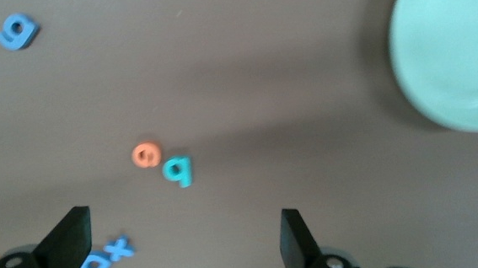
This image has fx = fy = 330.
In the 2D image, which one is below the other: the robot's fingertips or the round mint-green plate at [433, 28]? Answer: the robot's fingertips
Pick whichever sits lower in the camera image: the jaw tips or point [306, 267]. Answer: point [306, 267]
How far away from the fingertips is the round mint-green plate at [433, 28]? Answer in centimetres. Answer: 27.7
